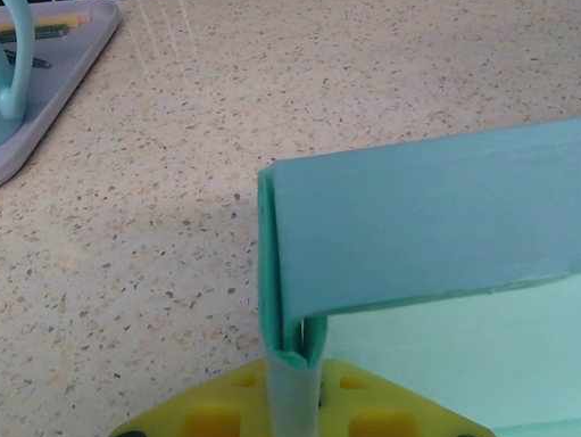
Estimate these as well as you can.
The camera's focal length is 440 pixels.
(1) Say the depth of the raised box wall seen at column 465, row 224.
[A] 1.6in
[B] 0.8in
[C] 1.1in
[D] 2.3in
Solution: [D]
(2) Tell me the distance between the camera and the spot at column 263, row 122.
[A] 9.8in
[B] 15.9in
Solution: [A]
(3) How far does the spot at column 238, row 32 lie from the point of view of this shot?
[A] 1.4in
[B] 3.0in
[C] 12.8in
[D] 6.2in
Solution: [C]
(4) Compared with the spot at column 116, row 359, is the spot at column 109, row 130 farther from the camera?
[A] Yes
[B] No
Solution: [A]
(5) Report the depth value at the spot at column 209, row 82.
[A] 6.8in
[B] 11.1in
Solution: [B]
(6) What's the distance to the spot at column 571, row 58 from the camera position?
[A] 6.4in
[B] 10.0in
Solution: [B]
